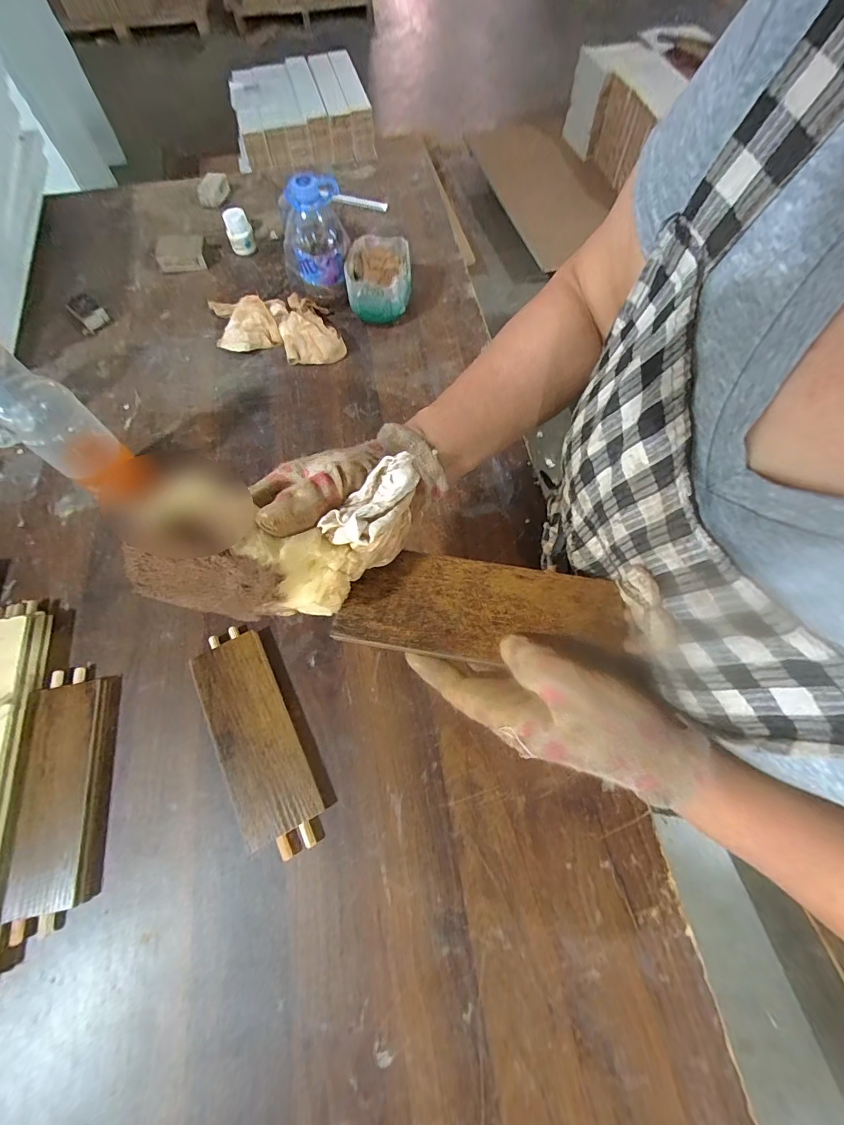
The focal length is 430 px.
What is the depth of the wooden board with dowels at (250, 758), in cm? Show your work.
Edges: (209, 636), (290, 860)
Physical span: about 21.5 cm
Span in the image = sqrt((290 - 209)^2 + (860 - 636)^2) = 238 px
Depth = focal length * physical span / span in the image = 430 * 21.5 / 238 = 38.8 cm
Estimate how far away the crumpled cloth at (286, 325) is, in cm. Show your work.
Edges: (217, 343), (345, 343)
Physical span: about 17.8 cm
Span in the image = 345 - 217 = 128 px
Depth = focal length * physical span / span in the image = 430 * 17.8 / 128 = 59.8 cm
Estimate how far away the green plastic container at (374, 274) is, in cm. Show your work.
Edges: (378, 235), (378, 326)
Physical span: about 12.7 cm
Span in the image = 326 - 235 = 91 px
Depth = focal length * physical span / span in the image = 430 * 12.7 / 91 = 60.0 cm
